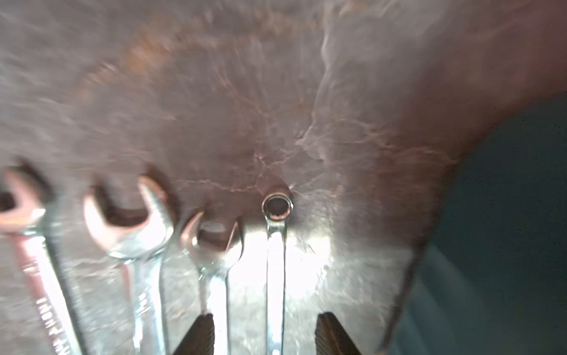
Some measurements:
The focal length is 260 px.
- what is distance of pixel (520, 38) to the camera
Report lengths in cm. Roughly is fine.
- Pixel (520, 38) sits about 9 centimetres away.
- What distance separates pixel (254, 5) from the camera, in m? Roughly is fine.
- The camera is 0.09 metres from pixel (254, 5).
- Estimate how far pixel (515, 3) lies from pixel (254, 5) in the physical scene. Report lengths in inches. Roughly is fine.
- That's roughly 3 inches.
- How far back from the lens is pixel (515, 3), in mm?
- Roughly 91 millimetres from the viewpoint.
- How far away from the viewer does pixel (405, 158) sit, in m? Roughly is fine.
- 0.11 metres, roughly.
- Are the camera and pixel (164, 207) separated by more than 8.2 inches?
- No
